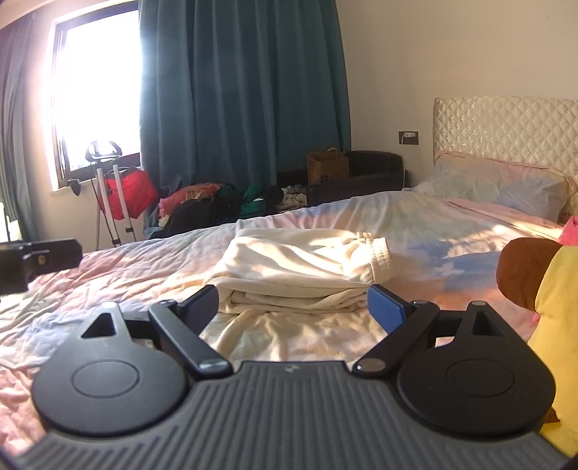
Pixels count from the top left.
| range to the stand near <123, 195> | 53 inches |
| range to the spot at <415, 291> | 18 inches |
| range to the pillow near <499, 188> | 30 inches |
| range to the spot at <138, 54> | 54 inches |
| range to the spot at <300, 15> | 61 inches |
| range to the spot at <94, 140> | 43 inches |
